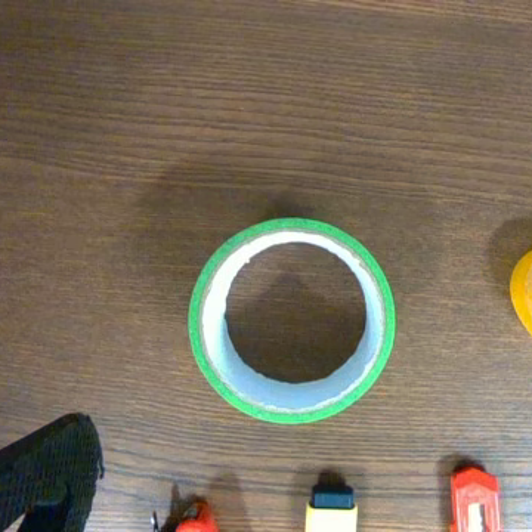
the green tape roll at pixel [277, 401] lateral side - Left
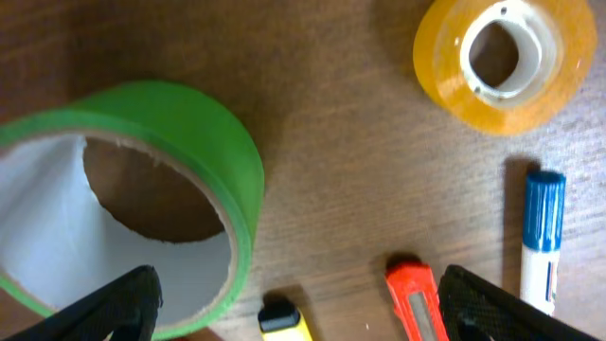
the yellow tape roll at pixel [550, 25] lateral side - Right
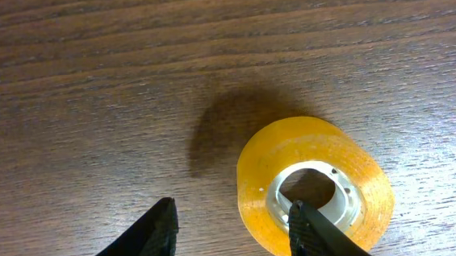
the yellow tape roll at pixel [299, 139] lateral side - Right
